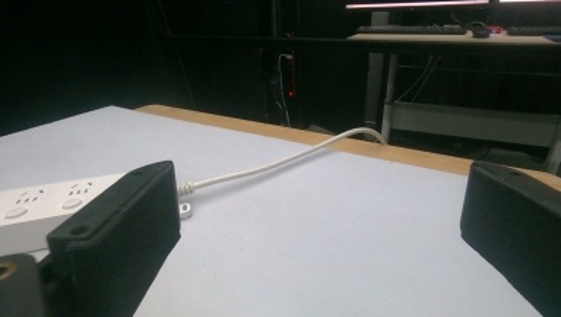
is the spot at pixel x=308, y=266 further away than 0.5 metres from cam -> Nope
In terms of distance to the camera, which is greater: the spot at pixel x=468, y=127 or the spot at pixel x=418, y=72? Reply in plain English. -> The farther one is the spot at pixel x=418, y=72.
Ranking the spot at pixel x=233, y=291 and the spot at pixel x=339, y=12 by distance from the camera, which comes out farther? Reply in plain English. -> The spot at pixel x=339, y=12, I'd say.
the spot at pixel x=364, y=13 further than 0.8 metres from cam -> Yep
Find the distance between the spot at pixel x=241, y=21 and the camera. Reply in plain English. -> That's 1.58 metres.
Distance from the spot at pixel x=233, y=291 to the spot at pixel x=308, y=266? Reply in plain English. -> It's about 0.06 metres.
